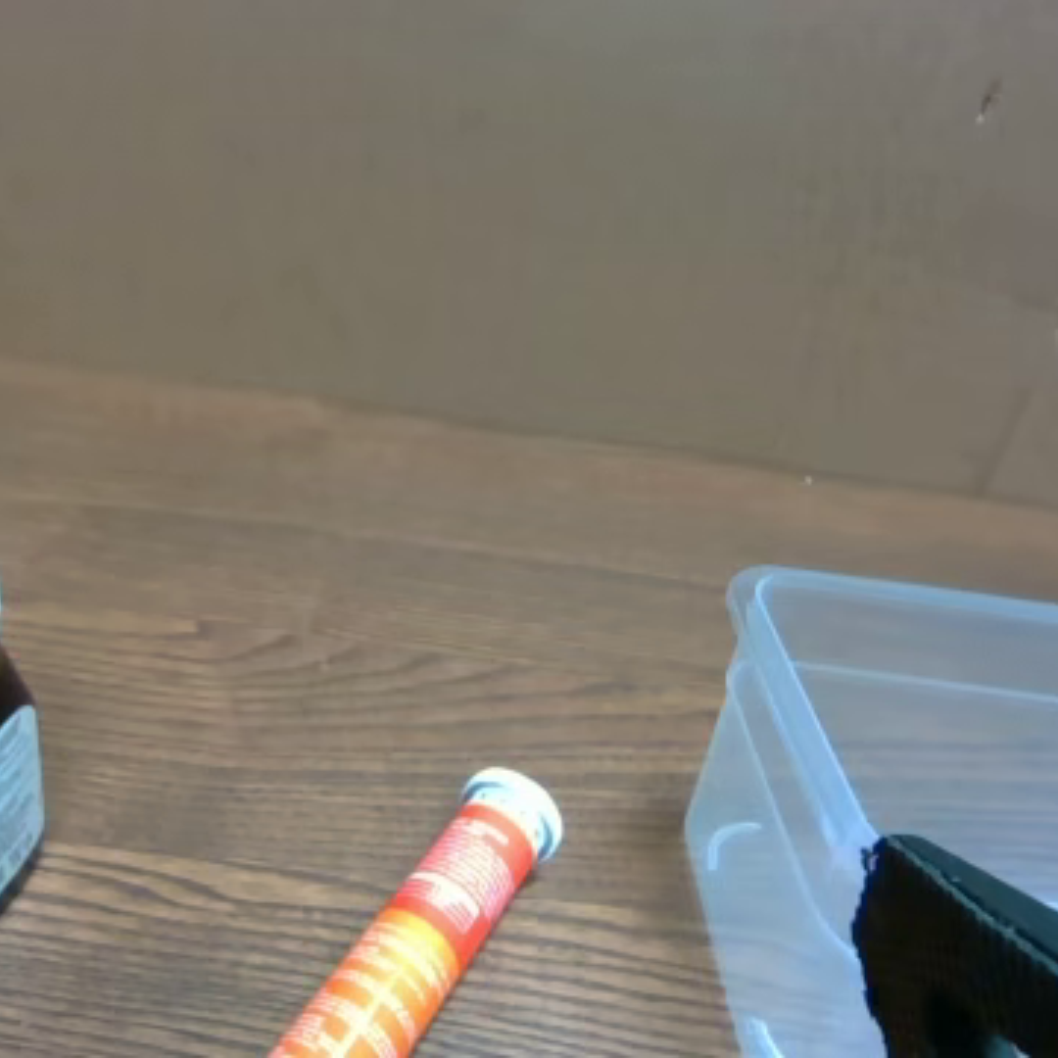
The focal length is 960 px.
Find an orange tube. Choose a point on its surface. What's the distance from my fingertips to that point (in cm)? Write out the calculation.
Where the fingertips would meet: at (391, 870), depth: about 9.5 cm
Orange tube: at (368, 1015), depth: about 22.6 cm
Ahead = object depth - fingertip depth = 22.6 - 9.5 = 13.1 cm
Right of the fingertips: about -0.7 cm
Down from the fingertips: about 8.1 cm
Straight-line distance = sqrt(ahead^2 + right^2 + down^2) = sqrt(13.1^2 + (-0.7)^2 + 8.1^2) = 15.4 cm
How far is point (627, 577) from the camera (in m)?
0.476
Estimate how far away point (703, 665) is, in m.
0.422
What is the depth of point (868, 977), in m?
0.094
